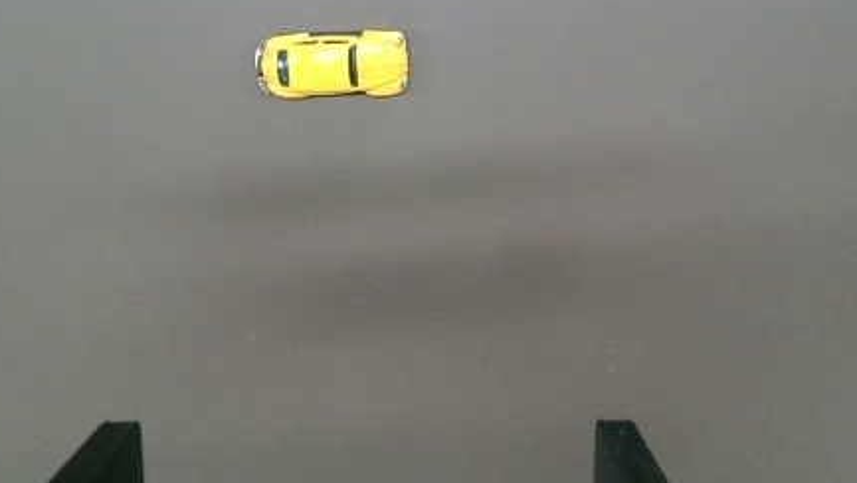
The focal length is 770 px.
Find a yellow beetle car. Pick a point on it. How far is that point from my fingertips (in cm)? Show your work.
Where the fingertips would meet: pixel (371, 433), depth ≈ 16.4 cm
Yellow beetle car: pixel (331, 66), depth ≈ 54.0 cm
Forward = object depth − fingertip depth = 54.0 − 16.4 = 37.6 cm
Right of the fingertips ≈ -5.2 cm
Down from the fingertips ≈ -11.6 cm
Distance = √(forward² + right² + down²) = √(37.6² + (-5.2)² + (-11.6)²) = 39.7 cm
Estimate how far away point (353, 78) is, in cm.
54.3
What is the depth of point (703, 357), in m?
0.62
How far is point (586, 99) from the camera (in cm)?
57.6
